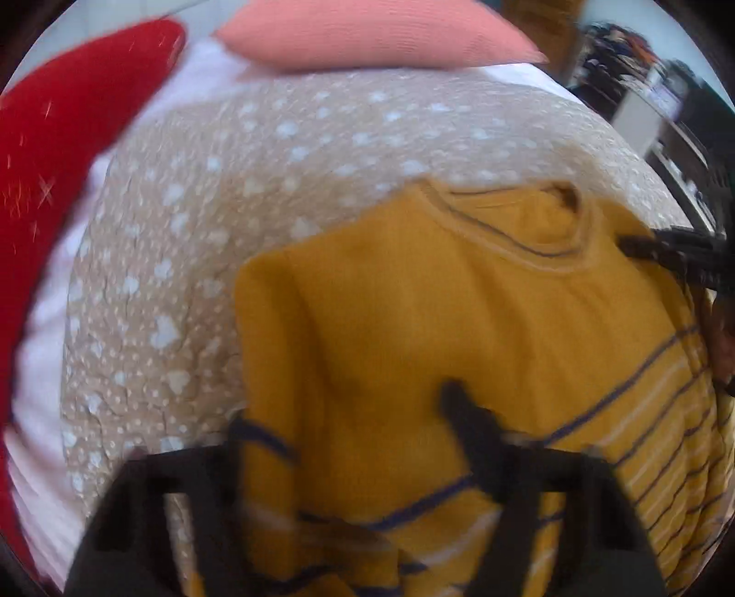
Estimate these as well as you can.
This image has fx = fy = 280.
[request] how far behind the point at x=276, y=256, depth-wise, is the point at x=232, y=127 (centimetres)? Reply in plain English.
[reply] Around 5.8 centimeters deeper.
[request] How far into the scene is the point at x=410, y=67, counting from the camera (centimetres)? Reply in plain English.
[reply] The depth is 26.5 centimeters.
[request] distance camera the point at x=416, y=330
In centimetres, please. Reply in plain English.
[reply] The point at x=416, y=330 sits about 11.2 centimeters away.
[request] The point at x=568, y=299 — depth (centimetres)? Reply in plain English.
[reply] Around 13.1 centimeters.
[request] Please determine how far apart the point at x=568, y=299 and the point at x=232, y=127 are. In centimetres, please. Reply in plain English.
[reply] Somewhere around 26.3 centimeters.
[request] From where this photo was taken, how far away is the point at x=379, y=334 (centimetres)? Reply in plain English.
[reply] Approximately 11.1 centimeters.
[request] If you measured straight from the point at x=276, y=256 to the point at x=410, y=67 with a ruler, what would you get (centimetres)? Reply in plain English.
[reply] That's roughly 34.3 centimeters.
